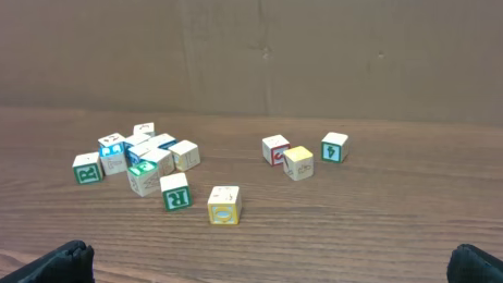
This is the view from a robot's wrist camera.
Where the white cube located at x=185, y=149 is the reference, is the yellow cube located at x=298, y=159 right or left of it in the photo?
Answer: right
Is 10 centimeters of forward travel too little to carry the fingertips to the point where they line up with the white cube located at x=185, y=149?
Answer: yes
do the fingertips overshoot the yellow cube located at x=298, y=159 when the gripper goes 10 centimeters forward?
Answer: no
